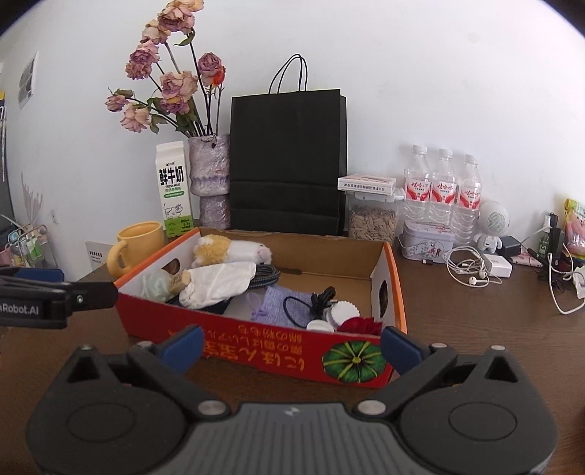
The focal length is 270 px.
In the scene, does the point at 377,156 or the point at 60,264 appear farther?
the point at 60,264

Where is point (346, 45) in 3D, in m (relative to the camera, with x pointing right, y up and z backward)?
(0.122, 0.510, -0.475)

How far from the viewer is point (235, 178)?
23.40 inches

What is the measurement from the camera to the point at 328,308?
1.074ft

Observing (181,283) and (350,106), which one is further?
(350,106)

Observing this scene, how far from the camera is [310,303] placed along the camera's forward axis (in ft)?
1.190

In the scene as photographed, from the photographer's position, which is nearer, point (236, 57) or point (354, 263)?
point (354, 263)

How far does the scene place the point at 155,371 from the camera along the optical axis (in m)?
0.067

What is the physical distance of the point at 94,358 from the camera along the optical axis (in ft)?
0.212

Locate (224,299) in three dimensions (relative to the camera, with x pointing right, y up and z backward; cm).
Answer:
(-7.6, -3.8, -28.9)

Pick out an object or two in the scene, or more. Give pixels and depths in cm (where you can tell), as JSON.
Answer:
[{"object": "box", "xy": [277, 350], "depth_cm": 24.1}, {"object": "purple pouch", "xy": [279, 299], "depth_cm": 30.0}, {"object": "red flower", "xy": [360, 325], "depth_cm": 27.7}, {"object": "black cable", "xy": [323, 297]}, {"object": "white ribbed cap", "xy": [343, 311], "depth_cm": 31.9}]

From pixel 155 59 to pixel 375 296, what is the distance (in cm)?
63.0

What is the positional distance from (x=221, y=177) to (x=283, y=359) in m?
0.489

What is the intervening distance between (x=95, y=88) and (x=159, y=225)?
86.7 cm

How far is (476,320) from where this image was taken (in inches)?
12.91

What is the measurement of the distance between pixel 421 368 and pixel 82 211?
1436 millimetres

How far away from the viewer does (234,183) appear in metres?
0.599

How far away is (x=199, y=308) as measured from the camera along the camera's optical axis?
0.936 feet
